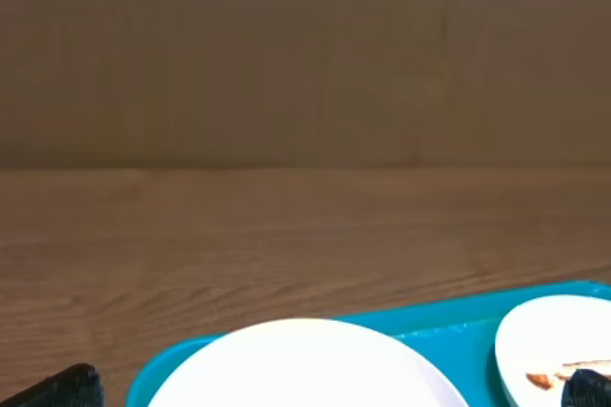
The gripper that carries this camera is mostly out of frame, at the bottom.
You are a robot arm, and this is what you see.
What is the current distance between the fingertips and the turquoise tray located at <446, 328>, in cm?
Close to 29.4 centimetres.
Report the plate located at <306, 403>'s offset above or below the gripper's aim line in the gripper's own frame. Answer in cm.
You'd move 15.8 centimetres down.
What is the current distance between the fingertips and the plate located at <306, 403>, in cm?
Close to 21.4 centimetres.
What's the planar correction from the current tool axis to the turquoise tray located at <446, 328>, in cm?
Go 8.8 centimetres right and 16.5 centimetres down.
